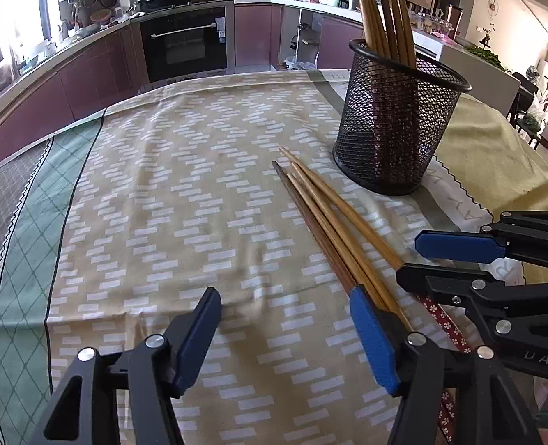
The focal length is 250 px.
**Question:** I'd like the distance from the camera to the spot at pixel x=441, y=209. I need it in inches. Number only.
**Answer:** 6.6

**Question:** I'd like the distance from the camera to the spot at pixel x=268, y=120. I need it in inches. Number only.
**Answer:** 9.0

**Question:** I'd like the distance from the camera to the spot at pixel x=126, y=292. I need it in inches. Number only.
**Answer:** 4.8

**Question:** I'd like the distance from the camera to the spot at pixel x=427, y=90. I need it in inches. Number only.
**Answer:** 4.3

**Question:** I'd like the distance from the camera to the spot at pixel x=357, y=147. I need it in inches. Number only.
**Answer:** 6.6

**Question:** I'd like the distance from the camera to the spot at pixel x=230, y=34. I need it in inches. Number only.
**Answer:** 69.2

